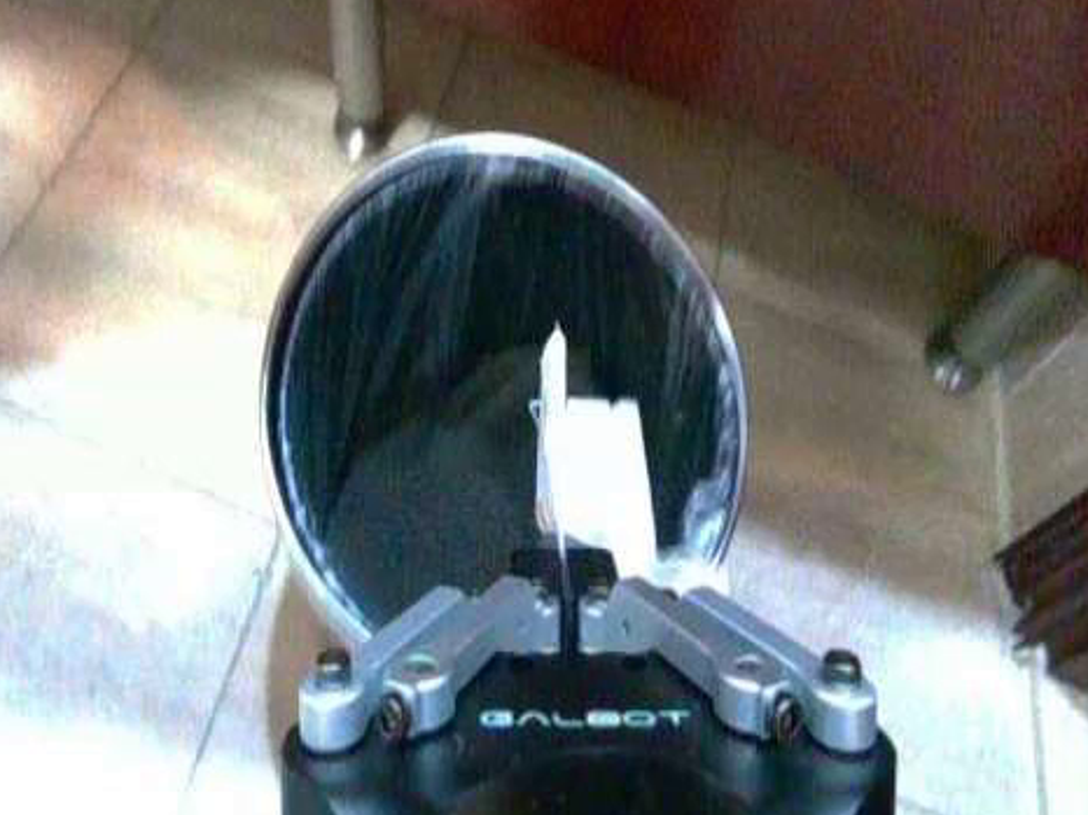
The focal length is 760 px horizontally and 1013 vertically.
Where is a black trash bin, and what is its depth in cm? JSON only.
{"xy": [428, 293], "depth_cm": 46.8}
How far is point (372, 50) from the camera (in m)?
0.691
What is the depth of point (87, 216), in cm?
68.2
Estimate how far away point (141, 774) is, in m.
0.507
